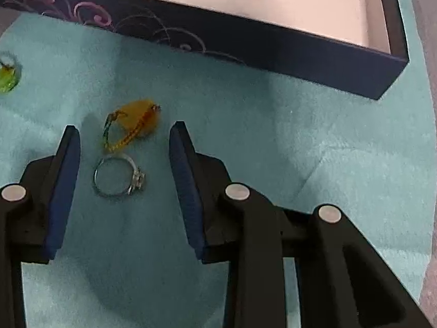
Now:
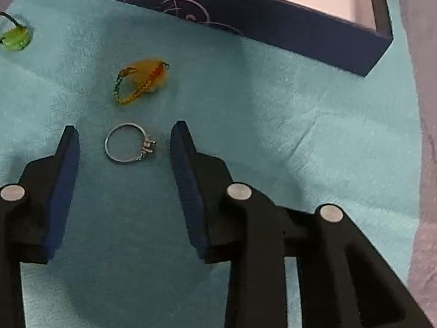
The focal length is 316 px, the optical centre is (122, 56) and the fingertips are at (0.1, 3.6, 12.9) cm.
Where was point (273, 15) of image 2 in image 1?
[276, 43]
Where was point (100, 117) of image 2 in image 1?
[89, 163]
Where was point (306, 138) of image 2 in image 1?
[312, 177]
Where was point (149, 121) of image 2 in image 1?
[140, 161]
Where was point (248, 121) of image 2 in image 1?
[248, 162]
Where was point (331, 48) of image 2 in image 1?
[341, 73]
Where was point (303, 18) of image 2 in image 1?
[308, 45]
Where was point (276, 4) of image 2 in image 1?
[278, 32]
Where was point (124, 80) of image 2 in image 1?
[113, 125]
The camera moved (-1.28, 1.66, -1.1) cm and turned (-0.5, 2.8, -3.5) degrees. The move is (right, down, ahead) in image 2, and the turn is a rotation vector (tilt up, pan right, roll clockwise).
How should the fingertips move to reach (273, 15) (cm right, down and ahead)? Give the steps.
In image 1: (276, 43)
Lens distortion: too large to triangulate
Depth ≈ 13.7 cm
Right of the camera ≈ 7.2 cm
Down from the camera ≈ -1.9 cm
Offset = (right, down, depth) - fingertips = (7.2, -1.9, 13.7) - (0.1, 3.6, 12.9) = (7.1, -5.5, 0.8) cm
Between the fingers? no
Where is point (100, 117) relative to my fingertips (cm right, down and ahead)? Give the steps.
In image 1: (89, 163)
Lens distortion: too large to triangulate
Depth ≈ 13.7 cm
Right of the camera = (x - centre x) · depth / focal length = (100 - 122) · 13.7 / 316 = -1.0 cm
Down from the camera = (y - centre y) · depth / focal length = (117 - 56) · 13.7 / 316 = 2.6 cm
Offset = (right, down, depth) - fingertips = (-1.0, 2.6, 13.7) - (0.1, 3.6, 12.9) = (-1.1, -1.0, 0.8) cm
Between the fingers? maybe
